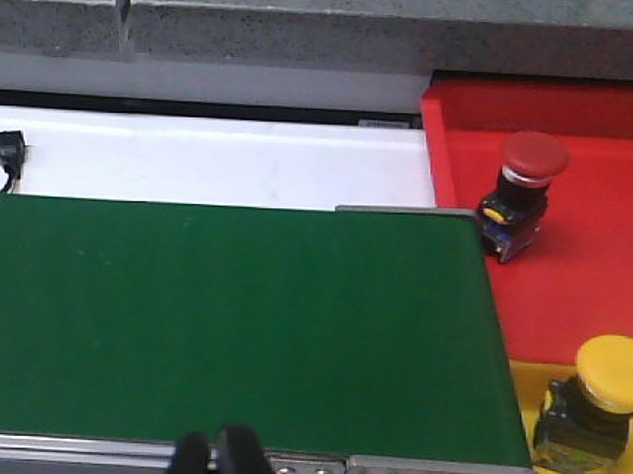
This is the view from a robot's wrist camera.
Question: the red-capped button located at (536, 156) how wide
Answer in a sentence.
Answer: The real width of the red-capped button located at (536, 156) is roughly 0.036 m.

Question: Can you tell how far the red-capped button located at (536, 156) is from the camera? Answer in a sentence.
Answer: Seen from the camera, the red-capped button located at (536, 156) lies at a depth of 0.413 m.

